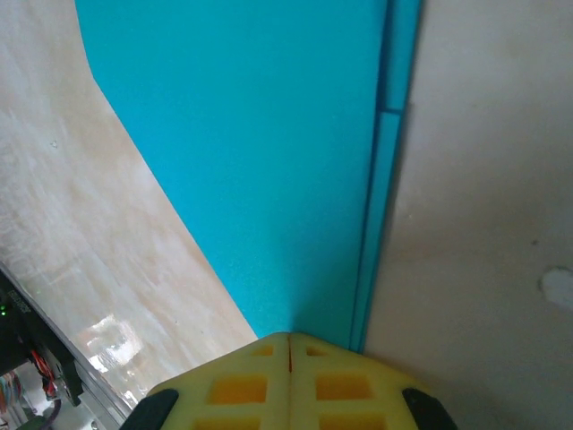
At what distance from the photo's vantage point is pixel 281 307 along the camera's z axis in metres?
0.092

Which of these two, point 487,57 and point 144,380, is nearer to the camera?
point 487,57

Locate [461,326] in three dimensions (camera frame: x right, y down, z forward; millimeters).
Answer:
(31, 19, 62)

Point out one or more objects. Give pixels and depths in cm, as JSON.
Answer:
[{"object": "paper", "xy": [260, 152], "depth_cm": 7.9}]

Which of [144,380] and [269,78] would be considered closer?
[269,78]

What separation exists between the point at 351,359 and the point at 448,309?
0.079ft

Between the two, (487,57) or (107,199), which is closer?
(487,57)

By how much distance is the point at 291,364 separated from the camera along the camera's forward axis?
2.91 inches

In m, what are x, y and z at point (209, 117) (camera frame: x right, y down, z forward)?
(-0.019, -0.025, 0.086)

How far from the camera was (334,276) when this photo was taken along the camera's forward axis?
0.076 meters

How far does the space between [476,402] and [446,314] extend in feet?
0.061

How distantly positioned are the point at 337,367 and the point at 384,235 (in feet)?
0.096

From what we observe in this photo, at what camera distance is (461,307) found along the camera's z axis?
0.061 meters

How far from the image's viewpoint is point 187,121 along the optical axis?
91mm

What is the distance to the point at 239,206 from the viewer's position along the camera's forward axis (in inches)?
3.55

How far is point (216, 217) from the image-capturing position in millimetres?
98

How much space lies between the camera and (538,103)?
44 millimetres
